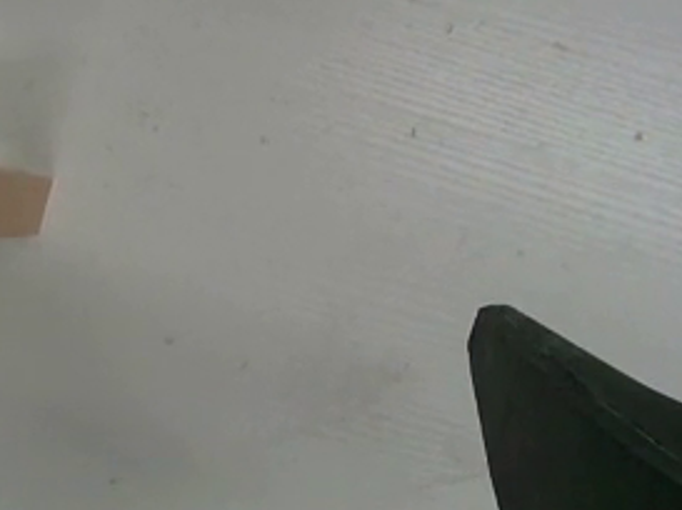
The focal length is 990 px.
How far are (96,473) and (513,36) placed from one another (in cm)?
24.6

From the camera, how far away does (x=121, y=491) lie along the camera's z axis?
16.03 inches

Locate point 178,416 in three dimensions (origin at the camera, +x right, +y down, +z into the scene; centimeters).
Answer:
(-6.7, 6.6, 40.5)

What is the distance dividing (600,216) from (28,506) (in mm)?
262

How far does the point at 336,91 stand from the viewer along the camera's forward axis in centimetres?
39.9

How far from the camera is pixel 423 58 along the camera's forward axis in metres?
0.397

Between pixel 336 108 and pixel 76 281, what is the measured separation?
0.423 ft

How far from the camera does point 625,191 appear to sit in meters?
0.397

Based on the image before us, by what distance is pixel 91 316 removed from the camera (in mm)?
405

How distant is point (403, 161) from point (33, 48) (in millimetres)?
161

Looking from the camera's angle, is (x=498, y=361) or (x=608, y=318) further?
(x=608, y=318)

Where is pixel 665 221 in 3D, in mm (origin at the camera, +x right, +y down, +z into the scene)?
(125, -14, 397)

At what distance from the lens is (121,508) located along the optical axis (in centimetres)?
40.7

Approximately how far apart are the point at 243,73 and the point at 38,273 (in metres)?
0.119

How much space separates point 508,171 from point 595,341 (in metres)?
0.074

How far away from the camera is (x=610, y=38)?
395 millimetres

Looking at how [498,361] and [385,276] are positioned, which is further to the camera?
[385,276]

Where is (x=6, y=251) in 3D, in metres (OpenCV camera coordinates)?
(-0.141, -0.001, 0.404)

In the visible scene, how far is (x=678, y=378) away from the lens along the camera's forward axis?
1.309 ft

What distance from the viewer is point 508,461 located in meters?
0.136

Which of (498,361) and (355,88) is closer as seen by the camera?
(498,361)
